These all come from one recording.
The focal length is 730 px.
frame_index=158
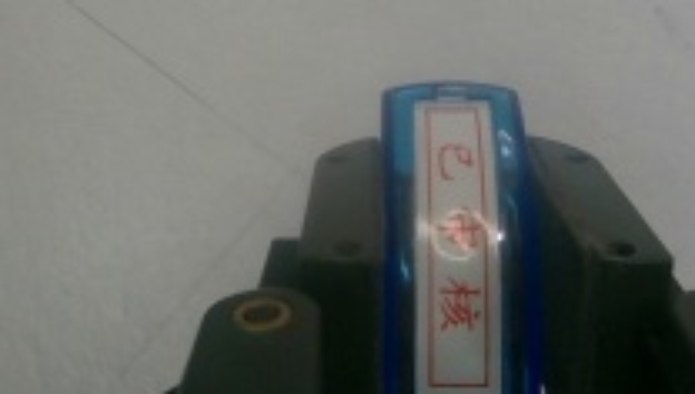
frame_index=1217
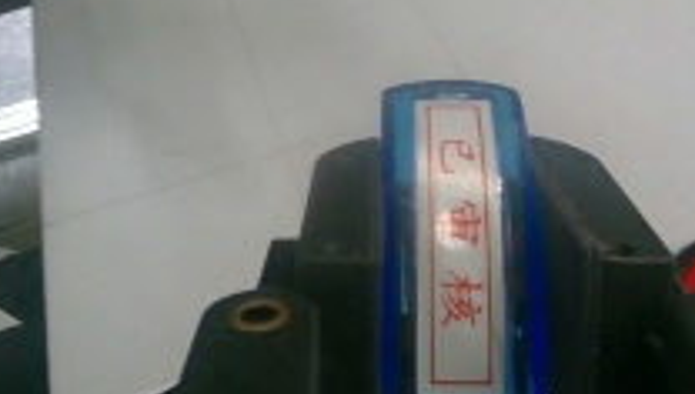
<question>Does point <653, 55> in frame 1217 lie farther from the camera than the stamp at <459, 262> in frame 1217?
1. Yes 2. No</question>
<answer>1</answer>
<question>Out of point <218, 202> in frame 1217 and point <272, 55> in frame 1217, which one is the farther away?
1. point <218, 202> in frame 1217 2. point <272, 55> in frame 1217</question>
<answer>2</answer>
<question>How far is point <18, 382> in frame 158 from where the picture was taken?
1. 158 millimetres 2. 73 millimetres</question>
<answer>1</answer>
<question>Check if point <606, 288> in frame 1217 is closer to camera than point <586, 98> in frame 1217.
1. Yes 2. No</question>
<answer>1</answer>
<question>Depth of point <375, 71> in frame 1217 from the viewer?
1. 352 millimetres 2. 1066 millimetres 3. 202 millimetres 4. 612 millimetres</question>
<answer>1</answer>
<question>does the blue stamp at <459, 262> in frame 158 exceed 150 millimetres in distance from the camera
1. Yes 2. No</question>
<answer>2</answer>
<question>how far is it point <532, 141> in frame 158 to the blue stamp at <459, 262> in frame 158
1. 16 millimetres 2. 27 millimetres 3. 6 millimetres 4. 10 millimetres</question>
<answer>2</answer>
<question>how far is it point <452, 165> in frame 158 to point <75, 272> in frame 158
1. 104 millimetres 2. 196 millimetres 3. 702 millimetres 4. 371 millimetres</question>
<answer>1</answer>
